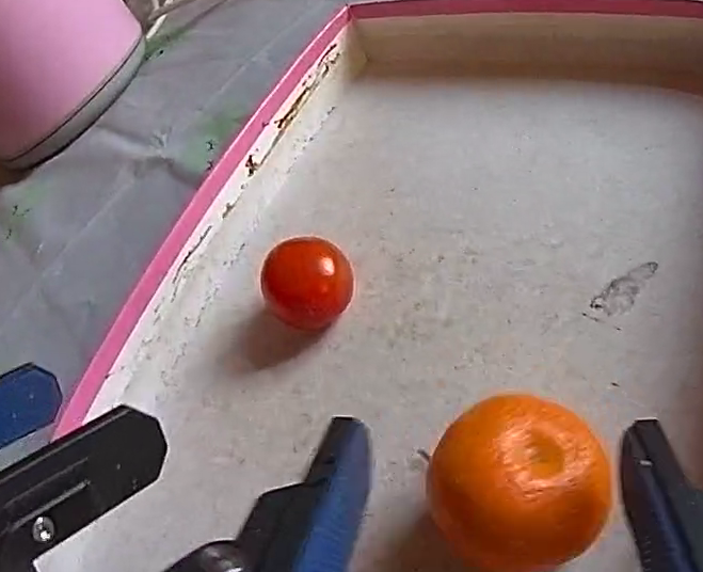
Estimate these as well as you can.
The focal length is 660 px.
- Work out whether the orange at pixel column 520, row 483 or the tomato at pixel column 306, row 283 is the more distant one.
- Farther: the tomato
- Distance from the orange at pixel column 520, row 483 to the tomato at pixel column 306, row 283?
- Around 9.4 cm.
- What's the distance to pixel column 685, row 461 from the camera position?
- Looks like 14.0 cm.
